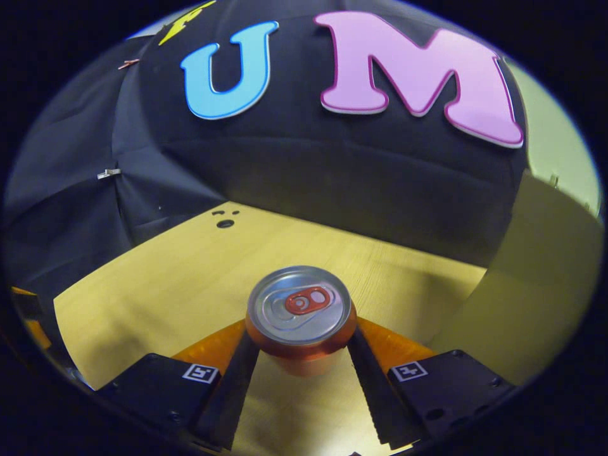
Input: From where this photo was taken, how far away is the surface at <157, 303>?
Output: 28.2 cm
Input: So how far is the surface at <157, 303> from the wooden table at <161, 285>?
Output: 5.5 cm
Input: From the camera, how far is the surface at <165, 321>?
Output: 25.2 cm
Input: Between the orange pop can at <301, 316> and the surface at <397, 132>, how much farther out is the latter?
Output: 17.5 cm
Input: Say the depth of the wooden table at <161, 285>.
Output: 32.6 cm
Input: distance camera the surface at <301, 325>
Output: 9.5 cm
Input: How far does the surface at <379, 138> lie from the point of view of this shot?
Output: 30.0 cm
